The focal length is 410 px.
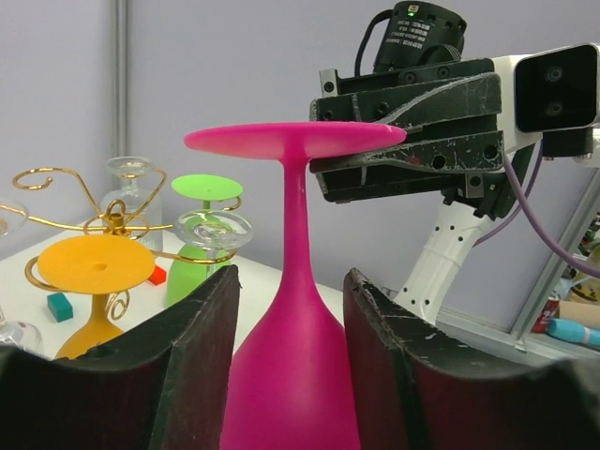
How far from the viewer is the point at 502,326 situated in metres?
0.897

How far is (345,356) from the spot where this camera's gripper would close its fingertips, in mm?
35

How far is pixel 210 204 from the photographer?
1.362 ft

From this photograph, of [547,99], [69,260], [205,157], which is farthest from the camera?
[205,157]

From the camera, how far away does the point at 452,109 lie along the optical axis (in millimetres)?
209

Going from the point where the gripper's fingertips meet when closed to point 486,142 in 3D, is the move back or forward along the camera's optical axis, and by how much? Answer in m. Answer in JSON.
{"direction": "forward", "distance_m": 0.068}

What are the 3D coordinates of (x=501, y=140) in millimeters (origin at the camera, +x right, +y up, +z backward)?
(107, 45, -218)

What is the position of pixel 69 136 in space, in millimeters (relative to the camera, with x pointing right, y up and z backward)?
(-510, 196, -875)

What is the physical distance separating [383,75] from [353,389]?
185mm

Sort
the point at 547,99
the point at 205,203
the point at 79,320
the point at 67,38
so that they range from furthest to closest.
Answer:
the point at 67,38
the point at 79,320
the point at 205,203
the point at 547,99

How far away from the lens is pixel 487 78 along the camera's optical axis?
0.211 meters

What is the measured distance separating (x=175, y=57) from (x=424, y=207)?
64.0cm

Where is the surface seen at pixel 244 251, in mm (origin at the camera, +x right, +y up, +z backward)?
(-144, -69, -1037)

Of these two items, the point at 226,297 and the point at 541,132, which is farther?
the point at 541,132

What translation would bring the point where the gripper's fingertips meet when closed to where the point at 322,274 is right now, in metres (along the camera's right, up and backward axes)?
(0.060, -0.101, -0.845)

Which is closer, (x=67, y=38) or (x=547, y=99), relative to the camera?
(x=547, y=99)

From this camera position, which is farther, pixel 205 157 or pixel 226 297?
pixel 205 157

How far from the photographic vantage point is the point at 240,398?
128 mm

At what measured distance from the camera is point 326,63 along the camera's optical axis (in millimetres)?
811

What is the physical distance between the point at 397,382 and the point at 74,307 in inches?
30.51

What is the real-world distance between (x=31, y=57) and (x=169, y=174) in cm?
38.2

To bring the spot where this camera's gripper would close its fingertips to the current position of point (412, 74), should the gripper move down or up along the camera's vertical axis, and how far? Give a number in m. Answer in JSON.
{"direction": "up", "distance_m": 0.102}

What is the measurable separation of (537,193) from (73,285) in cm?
79.6

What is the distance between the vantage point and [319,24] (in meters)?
0.788

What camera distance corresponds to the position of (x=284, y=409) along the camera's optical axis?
122 millimetres

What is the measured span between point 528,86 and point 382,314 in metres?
0.196

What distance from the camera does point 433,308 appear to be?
22.88 inches
